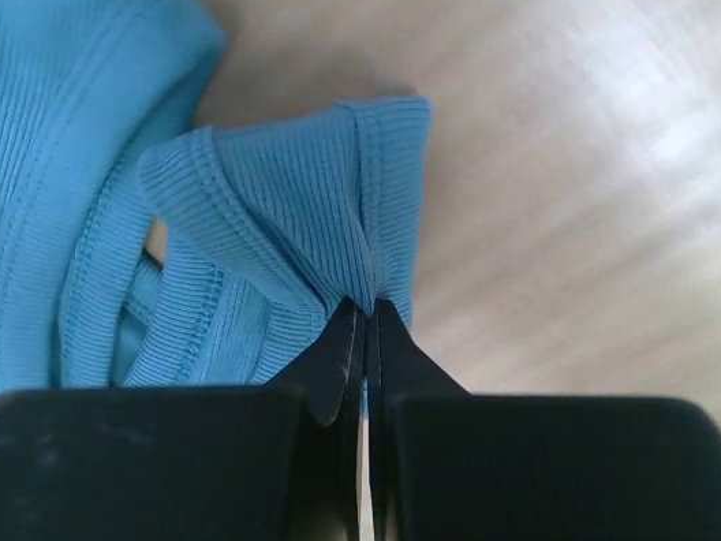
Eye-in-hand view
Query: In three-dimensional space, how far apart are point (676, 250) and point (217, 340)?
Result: roughly 12.8 centimetres
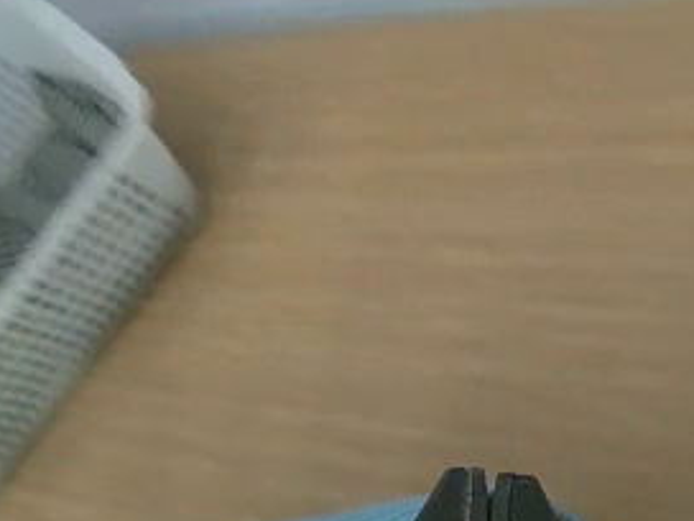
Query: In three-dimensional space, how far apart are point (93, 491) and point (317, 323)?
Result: roughly 19.6 centimetres
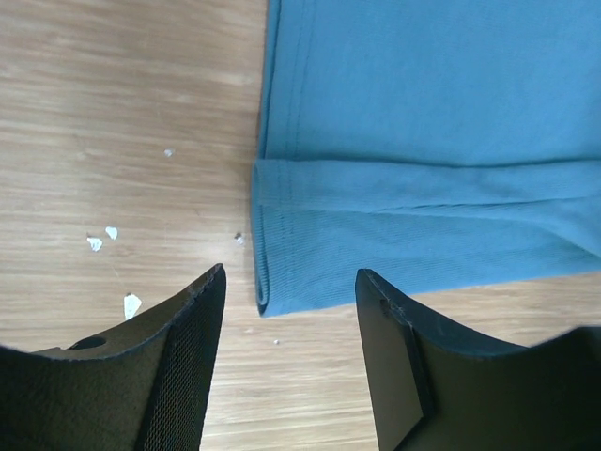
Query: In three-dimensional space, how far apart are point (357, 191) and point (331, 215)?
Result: roughly 2.1 centimetres
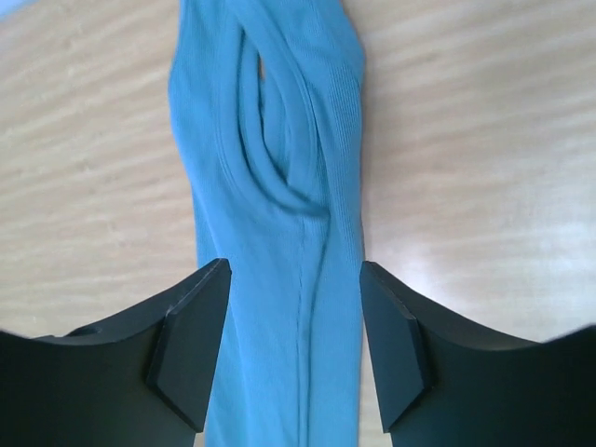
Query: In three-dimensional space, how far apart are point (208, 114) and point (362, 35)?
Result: roughly 12.4 centimetres
